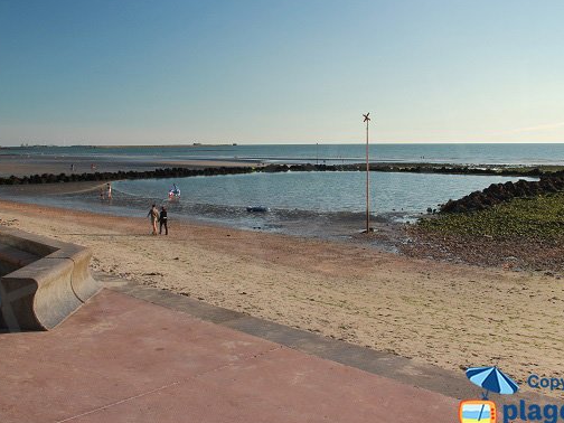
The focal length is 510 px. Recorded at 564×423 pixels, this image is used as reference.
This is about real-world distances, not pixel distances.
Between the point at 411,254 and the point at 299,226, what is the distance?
29.9 ft

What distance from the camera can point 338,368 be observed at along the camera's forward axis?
4.97 m

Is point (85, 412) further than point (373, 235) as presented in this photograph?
No

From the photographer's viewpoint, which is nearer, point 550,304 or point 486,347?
point 486,347

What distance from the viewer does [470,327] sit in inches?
378

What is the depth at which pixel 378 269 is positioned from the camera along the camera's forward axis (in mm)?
16068

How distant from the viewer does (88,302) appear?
7.01 m

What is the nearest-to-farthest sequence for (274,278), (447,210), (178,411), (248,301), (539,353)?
(178,411), (539,353), (248,301), (274,278), (447,210)

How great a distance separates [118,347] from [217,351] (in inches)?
42.4

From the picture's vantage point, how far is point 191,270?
14.3 metres

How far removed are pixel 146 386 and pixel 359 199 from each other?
39682 mm

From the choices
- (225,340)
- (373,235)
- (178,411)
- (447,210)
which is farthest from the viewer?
(447,210)

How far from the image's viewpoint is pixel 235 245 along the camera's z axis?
20044mm

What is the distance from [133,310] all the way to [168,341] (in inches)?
52.1

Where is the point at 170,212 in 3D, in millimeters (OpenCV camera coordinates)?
(-7316, 37, 33704)

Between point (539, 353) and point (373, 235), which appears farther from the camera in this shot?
point (373, 235)

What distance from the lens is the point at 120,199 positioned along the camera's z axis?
41.3 meters

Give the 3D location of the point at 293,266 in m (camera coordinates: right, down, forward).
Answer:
(0.37, 1.74, 16.07)

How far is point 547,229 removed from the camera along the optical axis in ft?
75.9

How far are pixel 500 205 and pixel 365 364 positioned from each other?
31.0m

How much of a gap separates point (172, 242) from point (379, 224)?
12611mm

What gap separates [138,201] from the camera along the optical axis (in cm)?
4018

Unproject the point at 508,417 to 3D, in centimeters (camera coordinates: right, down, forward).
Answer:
(179, 164, 407)
